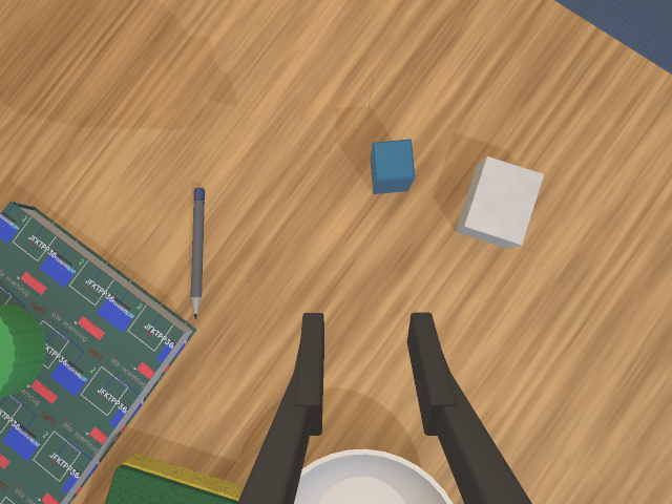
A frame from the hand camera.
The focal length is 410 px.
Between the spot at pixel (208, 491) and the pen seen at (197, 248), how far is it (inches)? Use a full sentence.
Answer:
Between the pen seen at (197, 248) and the spot at pixel (208, 491), the distance is 6.2 inches.
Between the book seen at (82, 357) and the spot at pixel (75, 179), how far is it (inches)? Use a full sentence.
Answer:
Between the spot at pixel (75, 179) and the book seen at (82, 357), the distance is 5.1 inches.
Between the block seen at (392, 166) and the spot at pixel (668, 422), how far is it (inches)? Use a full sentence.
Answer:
Between the spot at pixel (668, 422) and the block seen at (392, 166), the distance is 9.7 inches.
